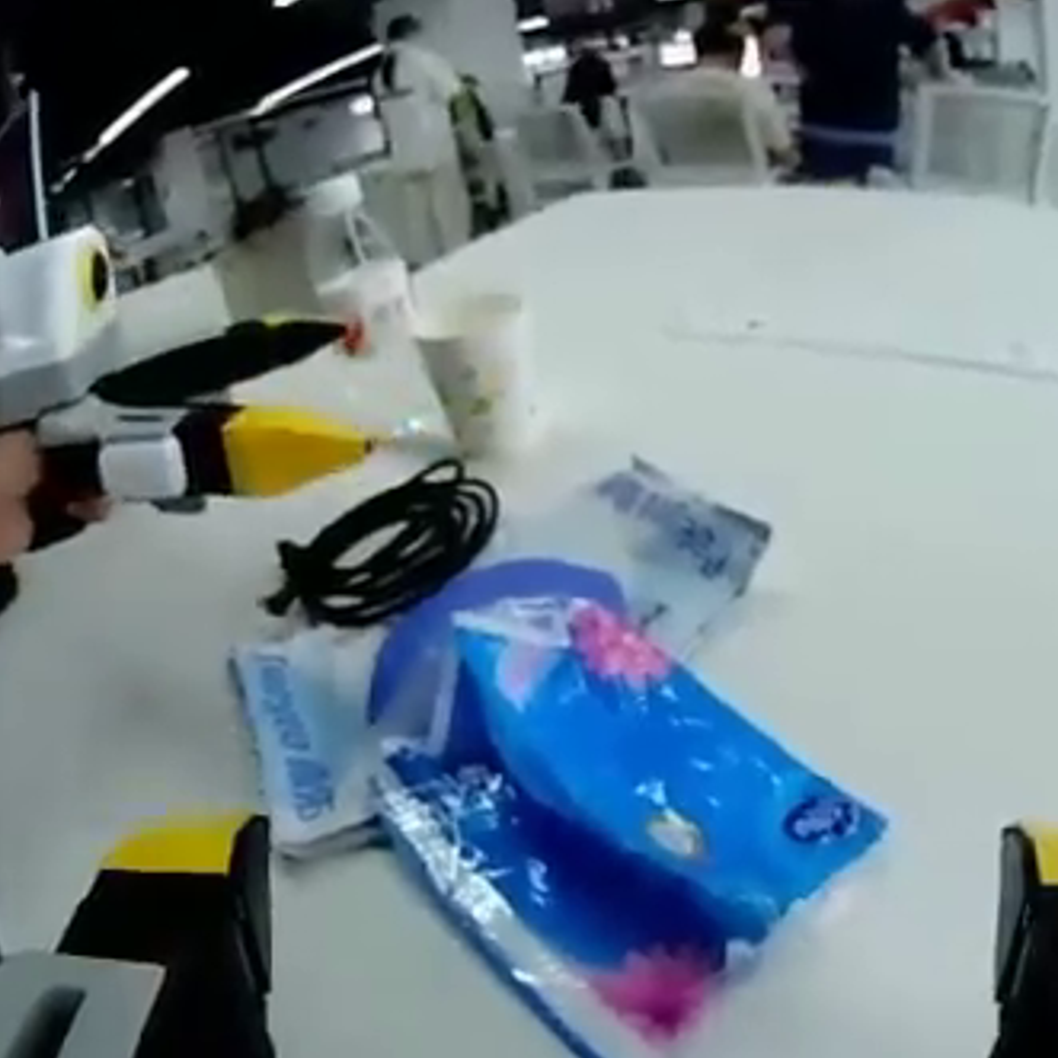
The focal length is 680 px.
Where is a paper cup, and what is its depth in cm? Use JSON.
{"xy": [471, 343], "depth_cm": 34.2}
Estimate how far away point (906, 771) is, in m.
0.19
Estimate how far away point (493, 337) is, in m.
0.35
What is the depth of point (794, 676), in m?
0.23
